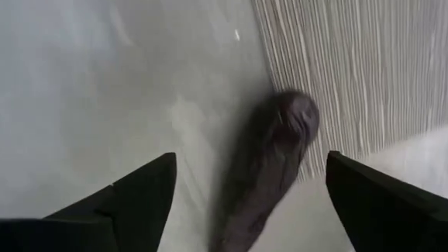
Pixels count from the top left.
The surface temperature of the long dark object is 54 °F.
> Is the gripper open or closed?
The gripper is open.
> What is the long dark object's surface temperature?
Its surface temperature is 54 °F.
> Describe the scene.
A long, dark, purplish-brown object with a rounded end lies on a pale grey surface, near a striped light-coloured area. Two black gripper fingers reach in from the bottom of the view. The picture is rather blurry.
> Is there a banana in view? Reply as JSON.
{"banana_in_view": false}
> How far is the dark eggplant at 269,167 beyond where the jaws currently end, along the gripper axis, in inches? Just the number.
1
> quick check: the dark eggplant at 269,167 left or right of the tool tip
right
